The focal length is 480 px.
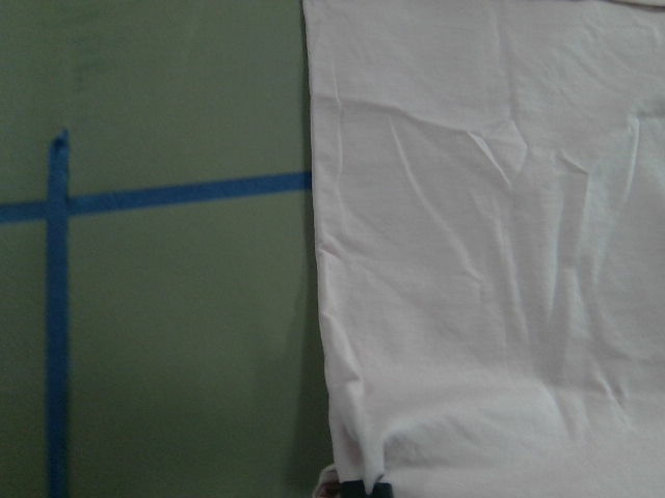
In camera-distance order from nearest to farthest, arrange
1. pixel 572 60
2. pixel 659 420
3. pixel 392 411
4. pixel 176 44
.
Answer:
pixel 392 411
pixel 659 420
pixel 176 44
pixel 572 60

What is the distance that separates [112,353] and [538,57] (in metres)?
0.261

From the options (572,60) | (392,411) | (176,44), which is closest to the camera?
(392,411)

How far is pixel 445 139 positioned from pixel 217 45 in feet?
0.410

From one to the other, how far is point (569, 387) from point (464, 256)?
75 millimetres

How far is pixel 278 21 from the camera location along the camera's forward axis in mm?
252

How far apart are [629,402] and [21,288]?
0.897 feet

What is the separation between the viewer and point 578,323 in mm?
225

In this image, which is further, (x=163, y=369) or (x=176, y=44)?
(x=176, y=44)

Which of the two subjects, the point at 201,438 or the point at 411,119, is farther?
the point at 411,119

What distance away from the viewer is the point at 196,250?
0.217 meters

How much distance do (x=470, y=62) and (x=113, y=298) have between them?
21.3 cm

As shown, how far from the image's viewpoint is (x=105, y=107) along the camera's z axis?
0.755 ft

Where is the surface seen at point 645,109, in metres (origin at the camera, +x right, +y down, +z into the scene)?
(0.171, -0.078, 0.263)

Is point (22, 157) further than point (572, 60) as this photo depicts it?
No

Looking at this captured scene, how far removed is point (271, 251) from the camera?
22.0 cm

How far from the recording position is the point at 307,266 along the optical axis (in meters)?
0.220

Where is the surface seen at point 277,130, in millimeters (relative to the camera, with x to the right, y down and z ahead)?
(-27, -60, 237)

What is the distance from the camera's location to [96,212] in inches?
8.53

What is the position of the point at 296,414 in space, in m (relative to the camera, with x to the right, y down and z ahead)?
(-0.015, 0.069, 0.203)

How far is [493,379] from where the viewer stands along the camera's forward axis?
8.46 inches

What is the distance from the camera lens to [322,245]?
8.79 inches

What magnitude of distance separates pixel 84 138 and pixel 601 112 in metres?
0.263
